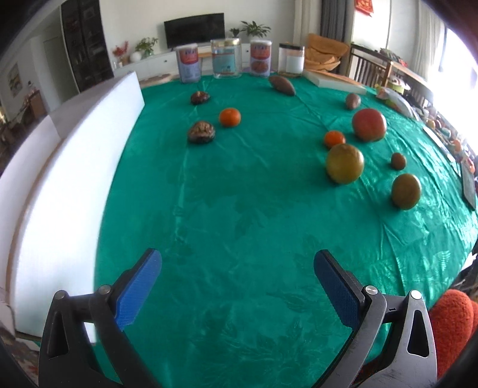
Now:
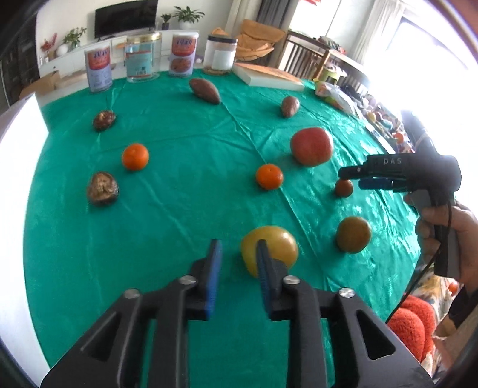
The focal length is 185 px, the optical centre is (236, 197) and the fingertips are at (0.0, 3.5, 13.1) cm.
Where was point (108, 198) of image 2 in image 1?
[207, 136]
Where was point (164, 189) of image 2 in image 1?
[252, 139]
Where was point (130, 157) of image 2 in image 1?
[226, 115]
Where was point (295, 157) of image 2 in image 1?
[356, 134]
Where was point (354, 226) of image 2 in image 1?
[405, 180]
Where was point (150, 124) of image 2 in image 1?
[239, 103]
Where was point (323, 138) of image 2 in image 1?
[378, 117]
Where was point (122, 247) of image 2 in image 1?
[214, 168]
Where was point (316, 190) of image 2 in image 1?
[374, 159]
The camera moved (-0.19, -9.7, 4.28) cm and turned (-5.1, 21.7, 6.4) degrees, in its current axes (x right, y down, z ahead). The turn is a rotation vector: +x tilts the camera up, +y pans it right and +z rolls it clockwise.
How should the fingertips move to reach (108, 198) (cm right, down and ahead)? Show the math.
In image 1: (207, 136)
Lens distortion: noticeable, but triangulation still works here
Without the rotation = (207, 136) rotated by (5.1, -21.7, -6.4) degrees = (114, 114)
Shift in y = 114 - 198 = -84 px
Pixels from centre = 114 - 197 = -83 px
Depth = (focal length × move down - pixels from centre × move ahead) / shift = (185 × (-9.7) - (-83) × 4.28) / (-84) = (-1794.5 - (-355.24)) / (-84) = -1439.26 / (-84) = 17.1 cm
Right of the camera ≈ -14.4 cm
Down from the camera ≈ 0.1 cm
Offset = (right, down, depth) - fingertips = (-14.4, 0.1, 17.1) - (0.0, 3.5, 13.1) = (-14.4, -3.4, 4.0) cm
Between the fingers? no
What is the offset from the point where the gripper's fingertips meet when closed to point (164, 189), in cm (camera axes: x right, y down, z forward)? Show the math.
In image 1: (252, 139)
Lens distortion: small
Without the rotation = (252, 139) rotated by (5.1, -21.7, -6.4) degrees = (171, 119)
Shift in y = 119 - 189 = -70 px
Pixels from centre = 119 - 197 = -78 px
Depth = (focal length × move down - pixels from centre × move ahead) / shift = (185 × (-9.7) - (-78) × 4.28) / (-70) = (-1794.5 - (-333.84)) / (-70) = -1460.66 / (-70) = 20.9 cm
Right of the camera ≈ -8.7 cm
Down from the camera ≈ -1.0 cm
Offset = (right, down, depth) - fingertips = (-8.7, -1.0, 20.9) - (0.0, 3.5, 13.1) = (-8.7, -4.5, 7.8) cm
Between the fingers? no
